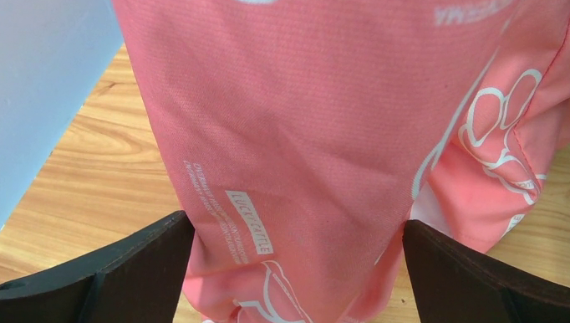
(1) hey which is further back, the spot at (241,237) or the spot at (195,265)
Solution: the spot at (195,265)
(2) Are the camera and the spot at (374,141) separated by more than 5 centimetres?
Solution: yes
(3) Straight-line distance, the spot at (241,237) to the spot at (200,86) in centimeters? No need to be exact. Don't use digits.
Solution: six centimetres
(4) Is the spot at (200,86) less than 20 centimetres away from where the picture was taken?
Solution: yes
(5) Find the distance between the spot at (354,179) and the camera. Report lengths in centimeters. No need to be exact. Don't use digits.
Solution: nine centimetres
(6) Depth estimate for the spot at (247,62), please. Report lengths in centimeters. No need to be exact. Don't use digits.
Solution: seven centimetres
